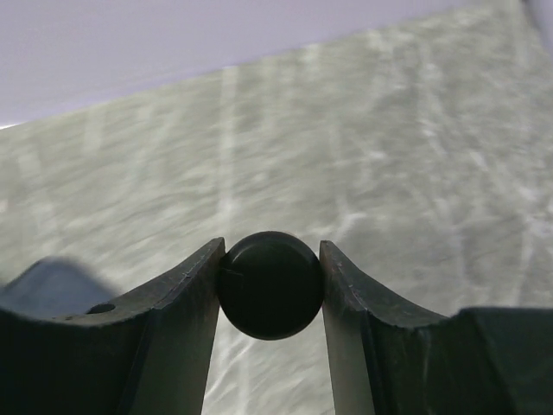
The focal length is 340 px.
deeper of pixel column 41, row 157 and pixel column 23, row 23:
Pixel column 41, row 157
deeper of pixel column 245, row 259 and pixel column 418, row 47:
Pixel column 418, row 47
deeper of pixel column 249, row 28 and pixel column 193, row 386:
Pixel column 249, row 28
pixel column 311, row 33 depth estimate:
14.1 inches
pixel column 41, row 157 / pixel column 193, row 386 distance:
14.3 inches
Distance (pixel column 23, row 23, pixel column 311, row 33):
10.1 inches
